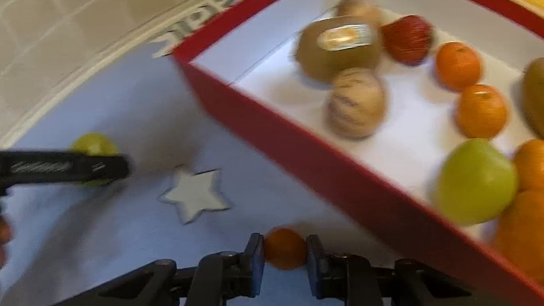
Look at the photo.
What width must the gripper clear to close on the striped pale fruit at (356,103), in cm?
roughly 3.7 centimeters
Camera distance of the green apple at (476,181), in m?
roughly 0.129 meters
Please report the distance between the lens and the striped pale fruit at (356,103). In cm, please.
roughly 17.0 centimeters
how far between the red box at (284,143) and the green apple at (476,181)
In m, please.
roughly 0.104 meters
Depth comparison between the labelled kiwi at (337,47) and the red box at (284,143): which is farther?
the labelled kiwi
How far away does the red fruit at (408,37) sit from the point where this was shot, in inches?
roughly 8.1 inches
